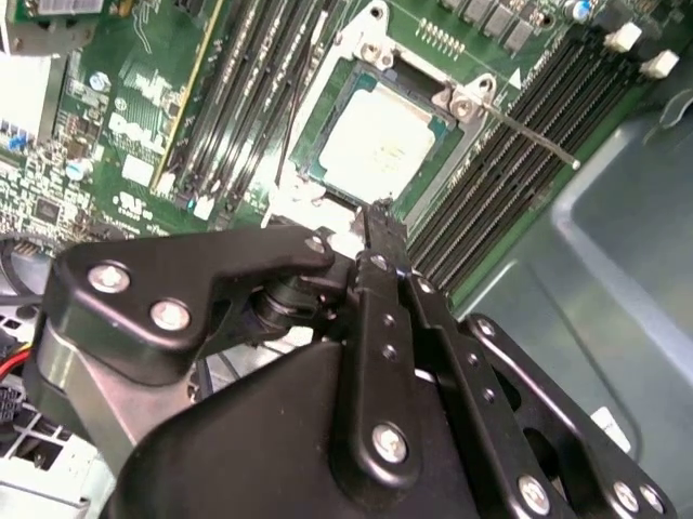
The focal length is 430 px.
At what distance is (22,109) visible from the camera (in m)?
0.187

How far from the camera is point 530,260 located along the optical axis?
0.211m

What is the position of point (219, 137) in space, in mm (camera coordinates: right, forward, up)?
(-58, 197, 55)

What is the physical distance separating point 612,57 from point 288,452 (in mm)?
189

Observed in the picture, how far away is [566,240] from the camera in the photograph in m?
0.195

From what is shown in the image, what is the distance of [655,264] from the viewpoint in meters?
0.152

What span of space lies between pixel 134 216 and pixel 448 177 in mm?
161

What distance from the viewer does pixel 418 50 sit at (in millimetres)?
179

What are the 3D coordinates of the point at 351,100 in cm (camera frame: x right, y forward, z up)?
(0.3, 18.3, 6.7)

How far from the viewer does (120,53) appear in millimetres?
182

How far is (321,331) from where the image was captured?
0.391ft

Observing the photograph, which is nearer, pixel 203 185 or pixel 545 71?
pixel 545 71

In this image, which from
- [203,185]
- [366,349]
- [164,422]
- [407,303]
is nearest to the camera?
[164,422]

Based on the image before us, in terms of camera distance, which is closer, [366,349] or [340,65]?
[366,349]

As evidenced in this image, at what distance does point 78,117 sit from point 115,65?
1.25 inches

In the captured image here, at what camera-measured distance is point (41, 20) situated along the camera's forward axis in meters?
0.125

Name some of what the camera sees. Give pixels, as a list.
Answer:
- thin steel locking lever (540,141)

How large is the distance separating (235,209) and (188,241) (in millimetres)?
130
